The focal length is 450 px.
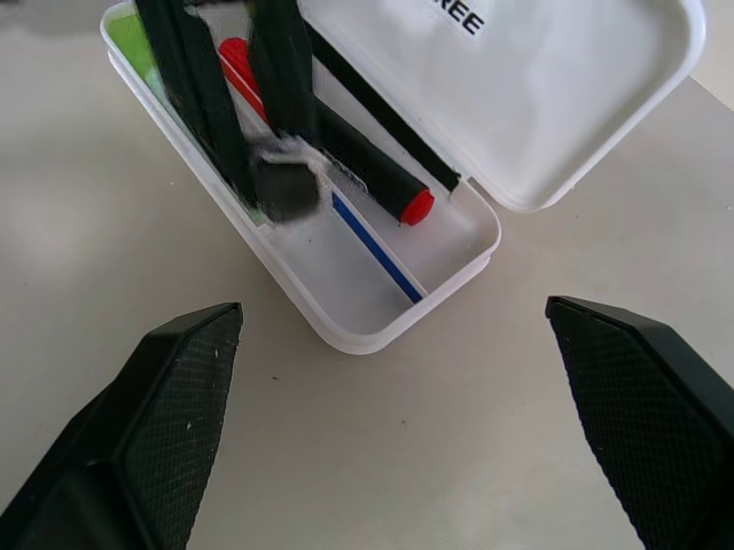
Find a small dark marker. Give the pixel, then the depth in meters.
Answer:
(284, 190), 0.127 meters

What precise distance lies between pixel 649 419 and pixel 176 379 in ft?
0.23

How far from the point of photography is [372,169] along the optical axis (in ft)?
0.62

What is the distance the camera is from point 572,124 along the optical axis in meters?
0.17

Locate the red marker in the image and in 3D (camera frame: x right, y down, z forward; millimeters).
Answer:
(379,181), at (8, -39, 189)

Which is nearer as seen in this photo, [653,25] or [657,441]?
[657,441]

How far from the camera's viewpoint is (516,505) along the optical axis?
6.07 inches

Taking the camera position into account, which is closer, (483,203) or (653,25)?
(653,25)

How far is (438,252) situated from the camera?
20.0 centimetres

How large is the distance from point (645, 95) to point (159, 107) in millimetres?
182

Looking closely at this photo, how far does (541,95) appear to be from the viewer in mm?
169

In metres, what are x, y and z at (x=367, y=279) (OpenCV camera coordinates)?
(0.003, 0.002, 0.192)

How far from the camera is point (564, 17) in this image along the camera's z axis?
150 millimetres

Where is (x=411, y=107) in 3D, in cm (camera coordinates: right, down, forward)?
(2.3, -7.8, 20.9)

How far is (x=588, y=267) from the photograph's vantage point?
0.20 m

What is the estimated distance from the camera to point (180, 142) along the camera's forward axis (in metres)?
0.19

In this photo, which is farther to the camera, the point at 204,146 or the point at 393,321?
the point at 393,321

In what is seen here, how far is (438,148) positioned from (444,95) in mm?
22

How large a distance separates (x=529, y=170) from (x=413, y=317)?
3.08 inches
